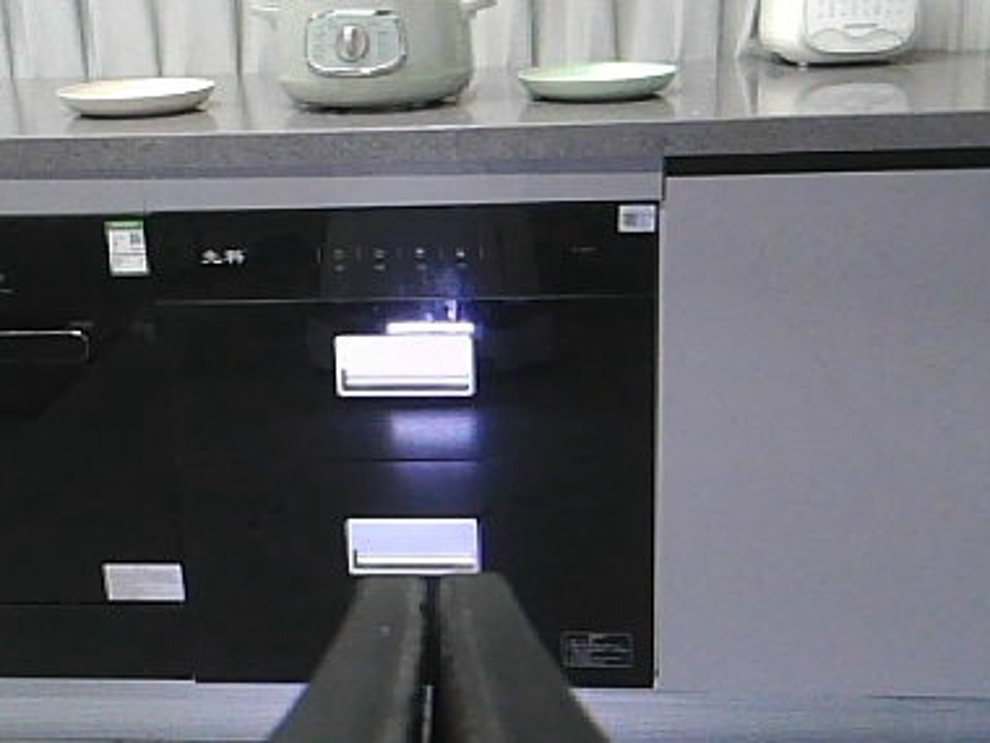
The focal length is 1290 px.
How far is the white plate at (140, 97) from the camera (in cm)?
157.3
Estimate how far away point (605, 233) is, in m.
1.438
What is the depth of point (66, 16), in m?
2.049
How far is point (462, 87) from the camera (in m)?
1.589
